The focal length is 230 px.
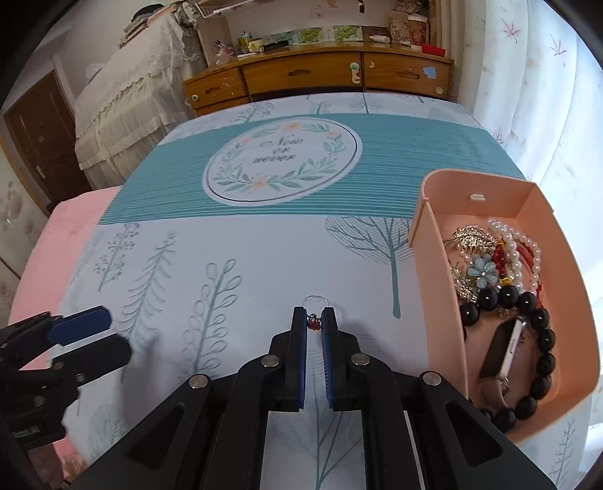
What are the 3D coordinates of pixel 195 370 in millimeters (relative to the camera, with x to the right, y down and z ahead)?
(-82, 78, 134)

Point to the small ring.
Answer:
(315, 310)

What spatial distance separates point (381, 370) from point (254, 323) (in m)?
0.100

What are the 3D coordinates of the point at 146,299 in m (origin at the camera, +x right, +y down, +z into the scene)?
(-0.154, 0.037, 0.173)

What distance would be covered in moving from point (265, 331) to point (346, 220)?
0.107 meters

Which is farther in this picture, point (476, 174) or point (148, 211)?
point (148, 211)

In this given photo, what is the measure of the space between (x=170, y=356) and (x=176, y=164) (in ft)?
0.994

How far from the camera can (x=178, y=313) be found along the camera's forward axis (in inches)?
6.34

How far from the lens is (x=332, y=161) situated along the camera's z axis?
9.28 inches

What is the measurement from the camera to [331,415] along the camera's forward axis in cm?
11.1

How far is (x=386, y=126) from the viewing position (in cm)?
27.4

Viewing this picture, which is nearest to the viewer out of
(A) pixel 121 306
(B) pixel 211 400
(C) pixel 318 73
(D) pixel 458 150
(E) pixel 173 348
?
(B) pixel 211 400

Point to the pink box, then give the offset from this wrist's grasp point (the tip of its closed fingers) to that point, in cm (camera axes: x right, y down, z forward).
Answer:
(426, 264), offset (7.1, -3.3, 0.2)

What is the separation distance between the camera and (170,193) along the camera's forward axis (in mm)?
259

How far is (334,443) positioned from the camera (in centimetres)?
10.1

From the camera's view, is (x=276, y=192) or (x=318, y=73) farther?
(x=318, y=73)

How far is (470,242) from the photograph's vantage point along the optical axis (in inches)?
5.83

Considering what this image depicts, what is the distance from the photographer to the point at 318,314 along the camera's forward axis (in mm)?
146

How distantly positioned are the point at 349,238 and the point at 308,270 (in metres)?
0.041
